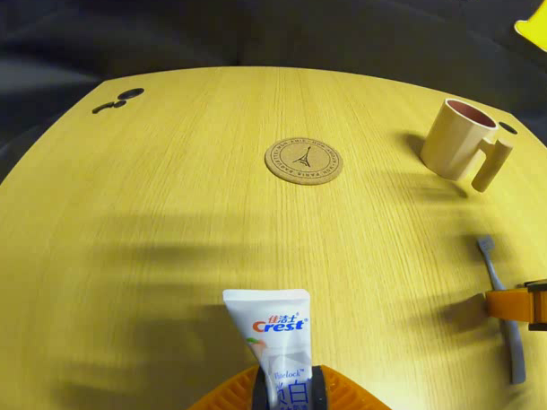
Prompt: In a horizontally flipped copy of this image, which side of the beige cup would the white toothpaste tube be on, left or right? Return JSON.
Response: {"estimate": "right"}

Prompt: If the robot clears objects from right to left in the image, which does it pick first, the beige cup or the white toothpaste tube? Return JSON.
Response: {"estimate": "the beige cup"}

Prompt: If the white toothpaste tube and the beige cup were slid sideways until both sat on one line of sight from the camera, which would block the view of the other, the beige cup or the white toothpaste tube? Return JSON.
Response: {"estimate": "the white toothpaste tube"}

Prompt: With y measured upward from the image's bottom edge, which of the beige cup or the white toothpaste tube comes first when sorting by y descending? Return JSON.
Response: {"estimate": "the beige cup"}

